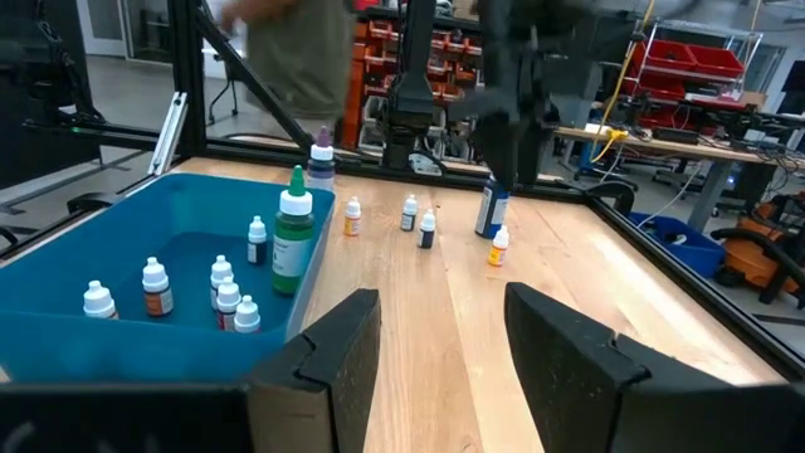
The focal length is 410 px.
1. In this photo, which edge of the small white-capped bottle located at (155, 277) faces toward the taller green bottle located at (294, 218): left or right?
Right
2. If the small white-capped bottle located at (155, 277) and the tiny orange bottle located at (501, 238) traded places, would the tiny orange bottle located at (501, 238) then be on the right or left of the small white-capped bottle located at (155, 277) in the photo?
Left
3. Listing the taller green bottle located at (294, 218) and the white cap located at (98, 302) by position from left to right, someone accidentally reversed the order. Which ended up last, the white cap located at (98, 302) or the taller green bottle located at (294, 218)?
The white cap
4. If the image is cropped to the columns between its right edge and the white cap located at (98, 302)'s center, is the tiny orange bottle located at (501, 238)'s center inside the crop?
Yes
